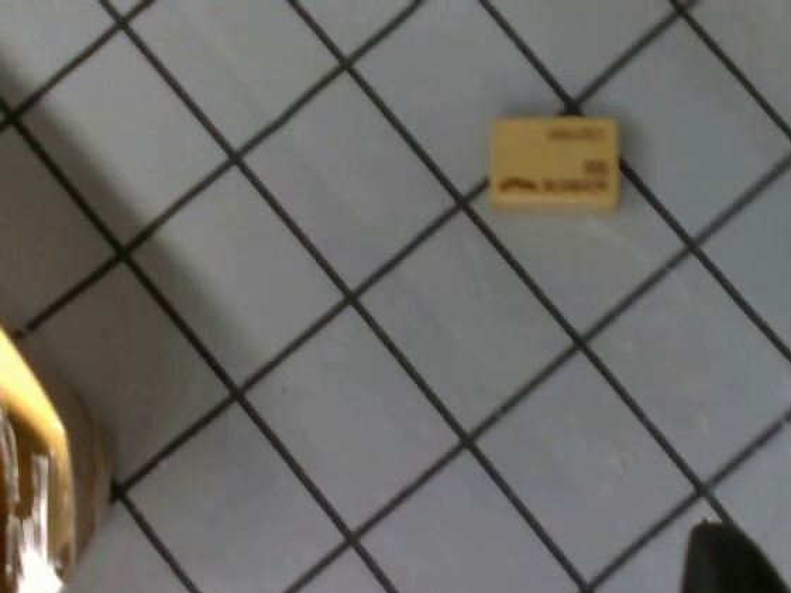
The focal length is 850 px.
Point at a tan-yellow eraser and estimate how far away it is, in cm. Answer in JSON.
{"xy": [553, 163], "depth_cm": 25.5}
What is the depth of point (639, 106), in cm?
26.3
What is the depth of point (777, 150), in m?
0.26
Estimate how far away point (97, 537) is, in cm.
25.6
